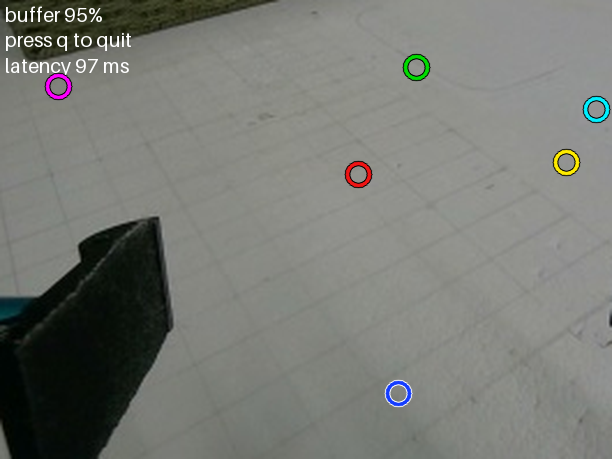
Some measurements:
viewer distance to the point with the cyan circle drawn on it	10.8 inches
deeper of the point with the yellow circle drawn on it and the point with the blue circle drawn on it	the point with the yellow circle drawn on it
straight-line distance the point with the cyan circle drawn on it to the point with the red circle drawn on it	5.8 inches
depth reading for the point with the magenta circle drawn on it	12.5 inches
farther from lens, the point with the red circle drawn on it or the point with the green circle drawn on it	the point with the green circle drawn on it
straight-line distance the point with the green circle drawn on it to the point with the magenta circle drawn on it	8.8 inches
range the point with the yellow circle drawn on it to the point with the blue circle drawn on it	6.0 inches
